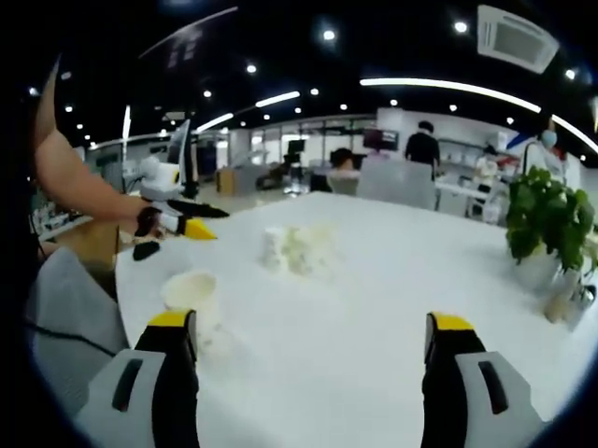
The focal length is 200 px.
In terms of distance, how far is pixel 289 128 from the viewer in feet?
17.655

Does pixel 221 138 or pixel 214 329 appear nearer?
pixel 214 329

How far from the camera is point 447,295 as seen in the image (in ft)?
0.997

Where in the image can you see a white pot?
[535, 272]

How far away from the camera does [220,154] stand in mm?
5182

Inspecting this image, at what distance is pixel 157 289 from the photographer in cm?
30.2

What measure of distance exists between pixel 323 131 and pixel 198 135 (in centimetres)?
384.1

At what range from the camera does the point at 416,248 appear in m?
0.507

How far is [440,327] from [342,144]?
6.047m

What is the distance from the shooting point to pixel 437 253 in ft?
1.557

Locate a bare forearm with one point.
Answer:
(79,182)

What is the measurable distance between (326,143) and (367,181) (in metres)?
4.960

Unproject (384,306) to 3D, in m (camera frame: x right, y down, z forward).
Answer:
(0.127, 0.134, 0.298)

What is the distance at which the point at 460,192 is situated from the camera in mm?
2077

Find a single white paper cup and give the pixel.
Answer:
(189,291)

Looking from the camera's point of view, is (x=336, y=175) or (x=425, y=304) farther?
(x=336, y=175)

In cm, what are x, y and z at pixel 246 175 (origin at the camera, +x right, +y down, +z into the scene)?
(-175.8, -144.0, 525.3)

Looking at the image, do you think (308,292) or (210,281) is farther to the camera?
(308,292)

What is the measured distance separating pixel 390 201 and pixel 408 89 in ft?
13.434

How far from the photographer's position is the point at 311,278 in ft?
1.257
